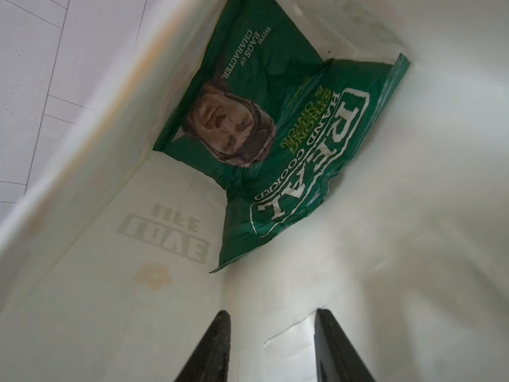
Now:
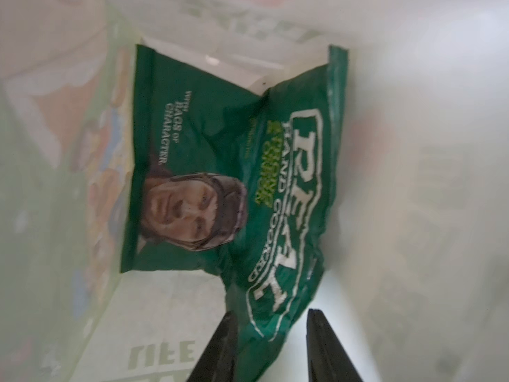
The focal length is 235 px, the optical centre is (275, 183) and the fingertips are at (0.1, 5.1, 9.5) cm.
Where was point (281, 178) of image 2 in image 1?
[312, 135]
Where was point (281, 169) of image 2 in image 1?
[315, 127]
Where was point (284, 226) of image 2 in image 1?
[300, 169]
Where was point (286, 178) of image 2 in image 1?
[317, 136]
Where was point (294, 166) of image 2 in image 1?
[329, 128]
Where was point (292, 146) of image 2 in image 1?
[334, 113]
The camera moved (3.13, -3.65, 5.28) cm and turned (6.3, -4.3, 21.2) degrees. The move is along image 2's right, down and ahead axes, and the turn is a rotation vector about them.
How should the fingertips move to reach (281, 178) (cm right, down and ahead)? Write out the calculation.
Match in image 1: (312, 135)
Lens distortion: small, but non-square pixels can throw off triangulation
Depth by eye ≈ 16.1 cm
Right of the camera = (x − centre x) × depth / focal length = (281 − 275) × 16.1 / 235 = 0.4 cm
Down from the camera = (y − centre y) × depth / focal length = (178 − 183) × 16.1 / 235 = -0.3 cm
Offset = (right, down, depth) − fingertips = (0.4, -0.3, 16.1) − (0.1, 5.1, 9.5) = (0.3, -5.4, 6.6) cm
Is that point where the fingertips would close? no
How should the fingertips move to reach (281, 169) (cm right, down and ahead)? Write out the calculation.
Match in image 1: (315, 127)
Lens distortion: small, but non-square pixels can throw off triangulation
Depth by eye ≈ 16.2 cm
Right of the camera = (x − centre x) × depth / focal length = (281 − 275) × 16.2 / 235 = 0.4 cm
Down from the camera = (y − centre y) × depth / focal length = (169 − 183) × 16.2 / 235 = -1.0 cm
Offset = (right, down, depth) − fingertips = (0.4, -1.0, 16.2) − (0.1, 5.1, 9.5) = (0.3, -6.1, 6.7) cm
Is that point where the fingertips would close? no
